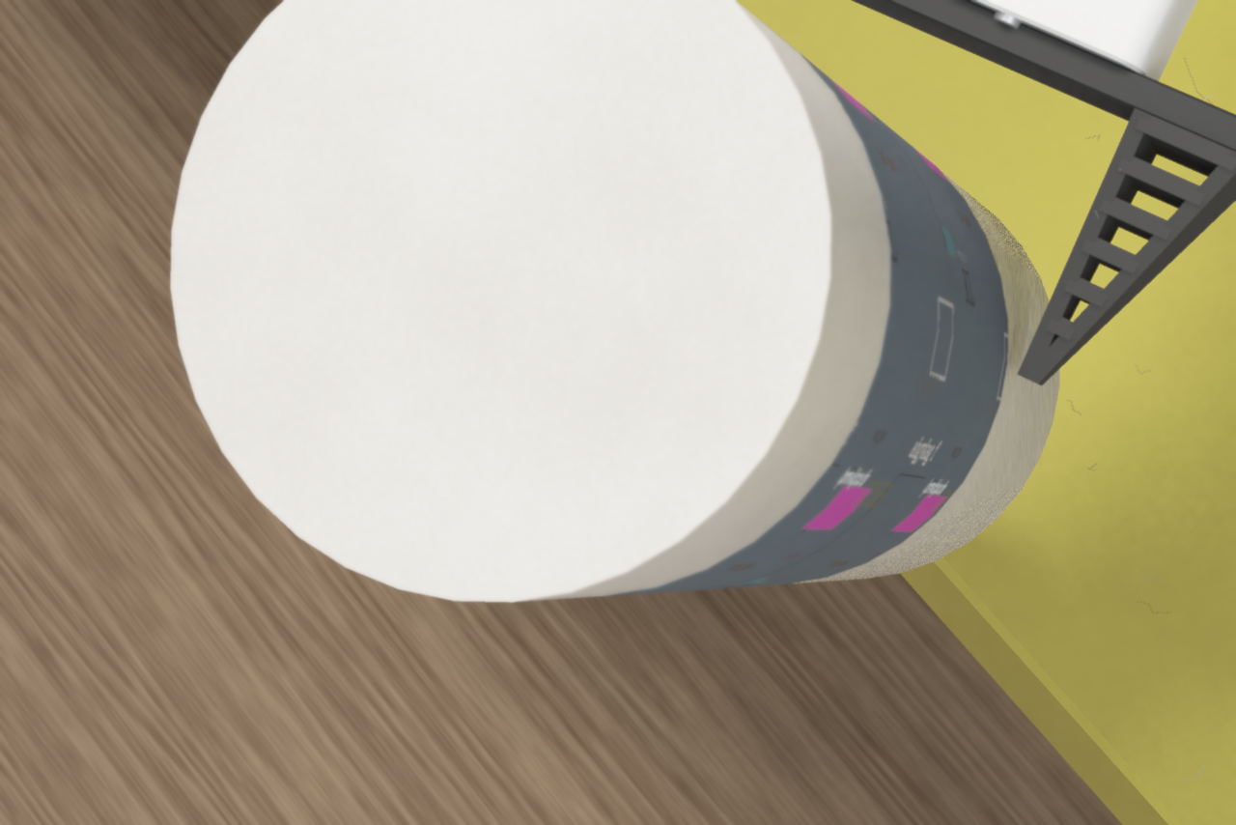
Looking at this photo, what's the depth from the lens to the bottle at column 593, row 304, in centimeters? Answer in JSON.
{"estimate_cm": 33.1}
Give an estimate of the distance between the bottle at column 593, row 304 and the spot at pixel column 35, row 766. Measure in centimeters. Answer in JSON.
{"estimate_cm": 123.8}
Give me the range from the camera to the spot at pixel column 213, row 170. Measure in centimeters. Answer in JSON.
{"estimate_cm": 34.7}
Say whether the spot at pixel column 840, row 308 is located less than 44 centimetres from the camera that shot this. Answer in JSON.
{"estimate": true}
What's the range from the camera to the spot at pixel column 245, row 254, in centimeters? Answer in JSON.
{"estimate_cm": 34.5}
